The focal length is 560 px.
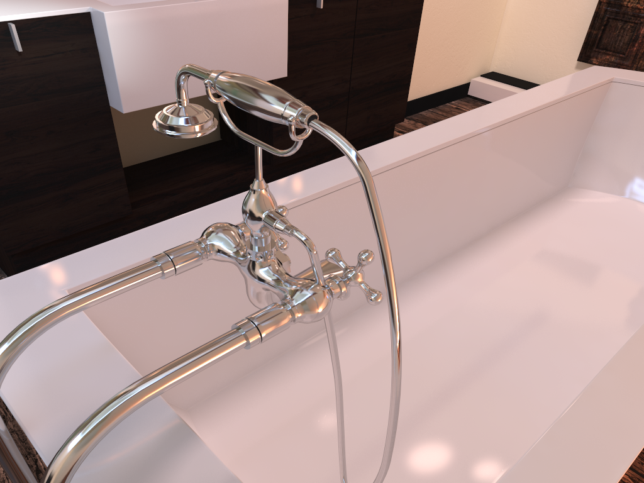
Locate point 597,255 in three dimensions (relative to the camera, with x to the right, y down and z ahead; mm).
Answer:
(820, -24, 1656)

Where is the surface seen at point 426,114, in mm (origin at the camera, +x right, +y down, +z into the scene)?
(637, -916, 3412)

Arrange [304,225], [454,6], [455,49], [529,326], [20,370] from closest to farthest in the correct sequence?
[20,370] → [304,225] → [529,326] → [454,6] → [455,49]

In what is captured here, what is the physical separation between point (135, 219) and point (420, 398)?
4.04 ft

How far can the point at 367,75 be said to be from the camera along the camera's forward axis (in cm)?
237

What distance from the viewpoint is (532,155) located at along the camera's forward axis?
174 cm

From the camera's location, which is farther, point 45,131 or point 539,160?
point 539,160

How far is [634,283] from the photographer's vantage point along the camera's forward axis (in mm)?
1551

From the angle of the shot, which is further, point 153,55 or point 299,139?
point 153,55

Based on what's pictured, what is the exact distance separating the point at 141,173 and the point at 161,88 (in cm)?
56

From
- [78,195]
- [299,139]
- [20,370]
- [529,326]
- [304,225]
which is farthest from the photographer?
[78,195]

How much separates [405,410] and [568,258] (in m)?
0.80

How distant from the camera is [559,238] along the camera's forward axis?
1.73 metres

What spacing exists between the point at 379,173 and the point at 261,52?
2.79 ft

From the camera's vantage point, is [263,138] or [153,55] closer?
[153,55]

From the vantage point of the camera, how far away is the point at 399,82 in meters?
2.54

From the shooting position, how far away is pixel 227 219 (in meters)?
1.01

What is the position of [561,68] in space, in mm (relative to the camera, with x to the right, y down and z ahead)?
(1468, -1200, 3419)

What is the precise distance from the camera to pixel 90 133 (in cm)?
165

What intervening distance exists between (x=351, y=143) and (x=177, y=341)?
171 cm

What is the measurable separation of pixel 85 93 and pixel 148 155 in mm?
682

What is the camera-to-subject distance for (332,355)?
2.31 feet

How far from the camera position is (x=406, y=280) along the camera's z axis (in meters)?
1.51
